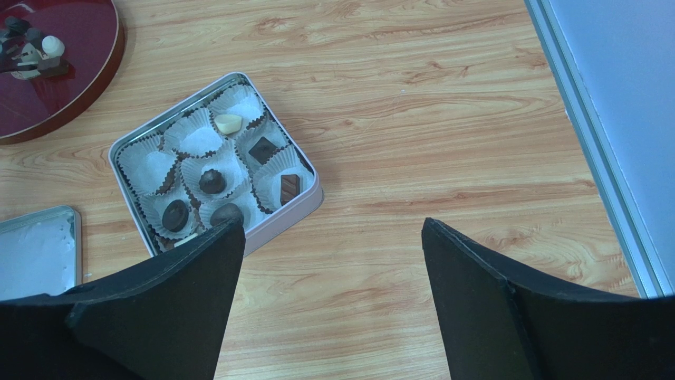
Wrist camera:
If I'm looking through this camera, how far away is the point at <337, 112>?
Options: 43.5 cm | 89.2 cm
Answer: 43.5 cm
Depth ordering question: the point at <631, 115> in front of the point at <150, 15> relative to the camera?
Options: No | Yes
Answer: Yes
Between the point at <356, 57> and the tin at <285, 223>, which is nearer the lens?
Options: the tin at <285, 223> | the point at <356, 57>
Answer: the tin at <285, 223>
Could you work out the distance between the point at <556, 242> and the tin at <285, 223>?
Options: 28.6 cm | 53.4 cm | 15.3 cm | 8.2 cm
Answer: 28.6 cm
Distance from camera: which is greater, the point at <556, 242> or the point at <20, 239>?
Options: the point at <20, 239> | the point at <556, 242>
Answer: the point at <20, 239>
